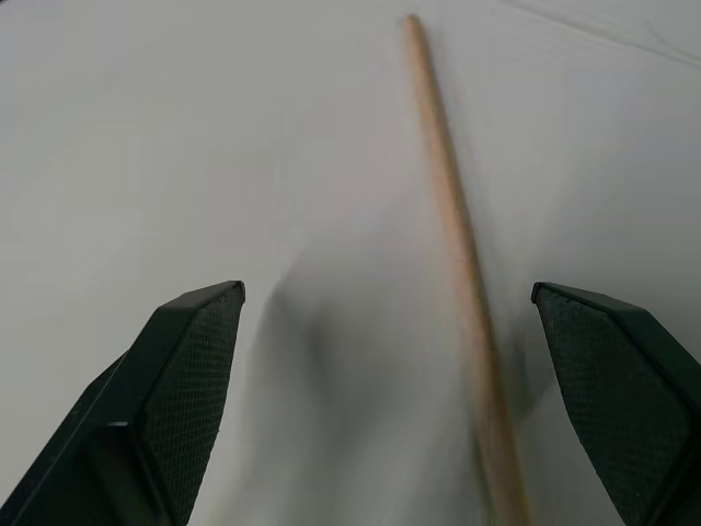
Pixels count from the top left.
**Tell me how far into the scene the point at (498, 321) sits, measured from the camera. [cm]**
10.6 cm from the camera.

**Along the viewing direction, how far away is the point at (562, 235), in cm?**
The point at (562, 235) sits about 11.4 cm away.

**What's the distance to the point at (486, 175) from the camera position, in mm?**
Somewhere near 126 mm.

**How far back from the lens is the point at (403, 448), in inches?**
3.8 in from the camera.

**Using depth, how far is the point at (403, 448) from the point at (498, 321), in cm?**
3.8 cm

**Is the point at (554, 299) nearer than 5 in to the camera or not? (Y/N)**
Y.

